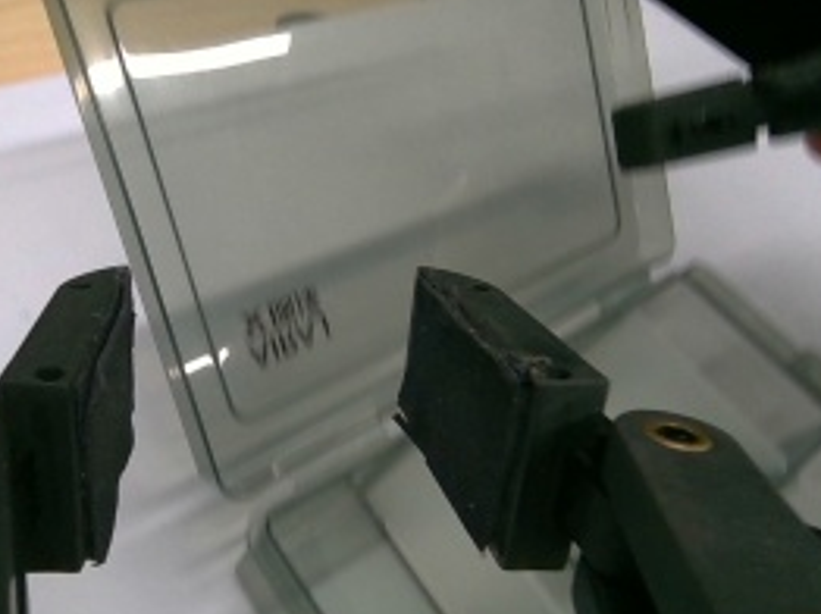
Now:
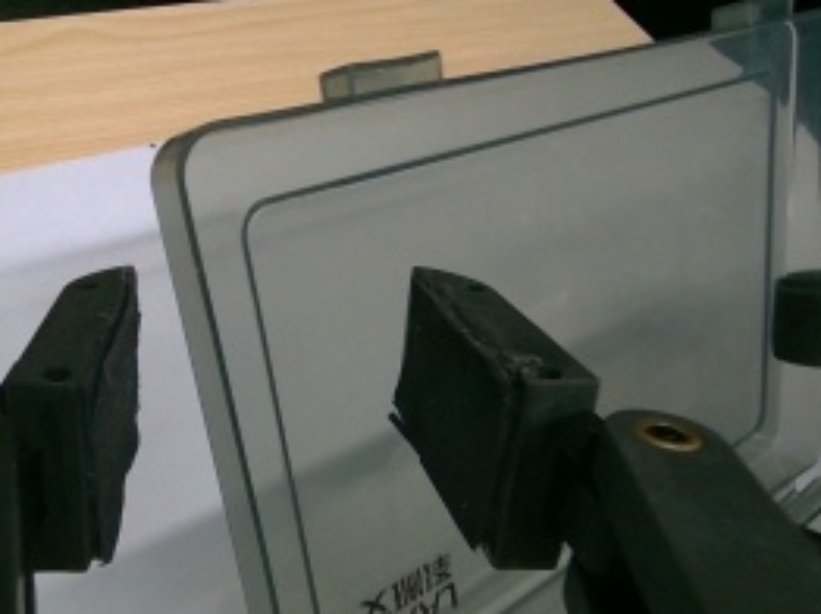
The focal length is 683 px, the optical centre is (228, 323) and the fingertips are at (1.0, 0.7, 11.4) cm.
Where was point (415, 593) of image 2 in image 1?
[289, 316]
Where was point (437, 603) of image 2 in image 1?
[311, 332]
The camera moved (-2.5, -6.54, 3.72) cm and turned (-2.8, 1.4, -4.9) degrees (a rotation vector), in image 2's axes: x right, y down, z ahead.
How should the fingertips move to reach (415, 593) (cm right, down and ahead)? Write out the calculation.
Same point in image 1: (289, 316)
Lens distortion: small
Corrected for the turn = (289, 316) rotated by (2.8, -1.4, 4.9) degrees = (274, 287)
Disparity in y = 287 - 593 = -306 px
Pixels from centre = 287 - 323 = -36 px
Depth = (focal length * move down - pixels from centre * move ahead) / disparity = (683 * (-6.54) - (-36) * 3.72) / (-306) = (-4466.82 - (-133.92)) / (-306) = -4332.9 / (-306) = 14.2 cm
Right of the camera = (x - centre x) * depth / focal length = (415 - 228) * 14.2 / 683 = 3.9 cm
Down from the camera = (y - centre y) * depth / focal length = (593 - 323) * 14.2 / 683 = 5.6 cm
Offset = (right, down, depth) - fingertips = (3.9, 5.6, 14.2) - (1.0, 0.7, 11.4) = (2.9, 4.9, 2.8) cm
Between the fingers? no
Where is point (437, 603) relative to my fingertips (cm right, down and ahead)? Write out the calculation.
Same point in image 1: (311, 332)
Lens distortion: small
Corrected for the turn = (311, 332) rotated by (2.8, -1.4, 4.9) degrees = (295, 305)
Disparity in y = 305 - 603 = -298 px
Pixels from centre = 305 - 323 = -18 px
Depth = (focal length * move down - pixels from centre * move ahead) / disparity = (683 * (-6.54) - (-18) * 3.72) / (-298) = (-4466.82 - (-66.96)) / (-298) = -4399.86 / (-298) = 14.8 cm
Right of the camera = (x - centre x) * depth / focal length = (437 - 228) * 14.8 / 683 = 4.5 cm
Down from the camera = (y - centre y) * depth / focal length = (603 - 323) * 14.8 / 683 = 6.1 cm
Offset = (right, down, depth) - fingertips = (4.5, 6.1, 14.8) - (1.0, 0.7, 11.4) = (3.5, 5.4, 3.4) cm
Between the fingers? no
